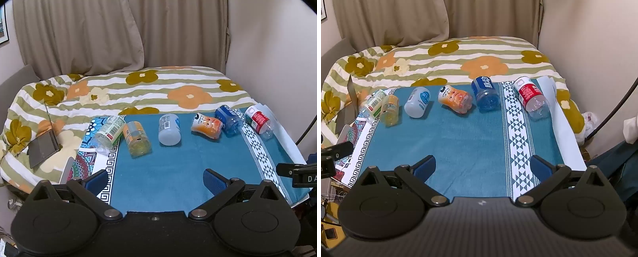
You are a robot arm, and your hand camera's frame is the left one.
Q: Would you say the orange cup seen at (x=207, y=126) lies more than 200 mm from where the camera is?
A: yes
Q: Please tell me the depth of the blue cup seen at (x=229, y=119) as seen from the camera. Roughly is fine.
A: 396 mm
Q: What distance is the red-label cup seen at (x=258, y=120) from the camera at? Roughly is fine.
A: 397 mm
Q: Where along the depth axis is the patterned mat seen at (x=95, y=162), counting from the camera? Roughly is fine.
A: 382 mm
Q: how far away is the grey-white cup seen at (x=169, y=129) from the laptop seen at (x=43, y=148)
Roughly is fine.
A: 743 mm
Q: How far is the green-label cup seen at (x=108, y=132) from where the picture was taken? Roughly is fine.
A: 378 mm
